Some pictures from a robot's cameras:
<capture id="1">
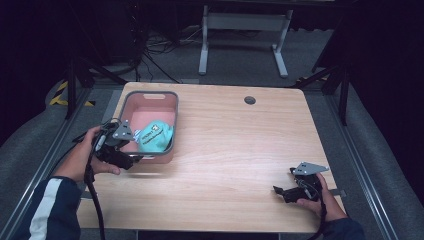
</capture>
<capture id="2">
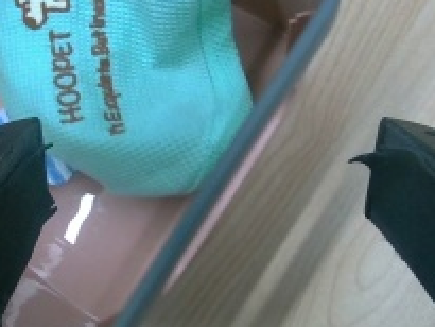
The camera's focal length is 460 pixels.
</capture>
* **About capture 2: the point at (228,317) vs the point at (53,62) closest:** The point at (53,62).
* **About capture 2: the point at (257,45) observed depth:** 23.7 cm.
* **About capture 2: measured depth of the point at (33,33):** 17.8 cm.
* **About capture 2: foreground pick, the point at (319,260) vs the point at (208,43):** The point at (208,43).
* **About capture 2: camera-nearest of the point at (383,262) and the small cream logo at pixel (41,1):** The small cream logo at pixel (41,1).
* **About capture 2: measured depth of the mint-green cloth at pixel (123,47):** 17.6 cm.
